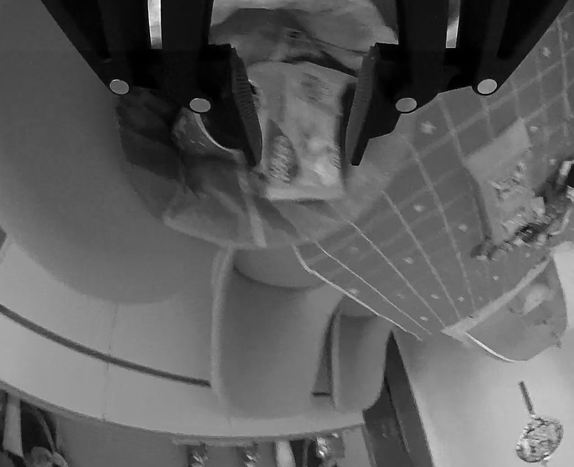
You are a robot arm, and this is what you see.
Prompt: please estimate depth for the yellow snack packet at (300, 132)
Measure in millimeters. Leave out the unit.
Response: 202

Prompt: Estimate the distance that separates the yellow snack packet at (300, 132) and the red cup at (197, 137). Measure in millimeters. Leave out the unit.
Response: 81

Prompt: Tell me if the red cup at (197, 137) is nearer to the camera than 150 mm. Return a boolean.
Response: false

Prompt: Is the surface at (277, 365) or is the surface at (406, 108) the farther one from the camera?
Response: surface at (277, 365)

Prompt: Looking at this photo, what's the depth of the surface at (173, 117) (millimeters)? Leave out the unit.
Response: 202

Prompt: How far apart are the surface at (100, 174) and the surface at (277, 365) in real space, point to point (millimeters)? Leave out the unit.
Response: 784

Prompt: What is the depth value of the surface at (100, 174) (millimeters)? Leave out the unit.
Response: 169

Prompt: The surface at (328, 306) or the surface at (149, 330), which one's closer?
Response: surface at (149, 330)

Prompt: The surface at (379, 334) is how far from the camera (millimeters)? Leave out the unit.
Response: 1225

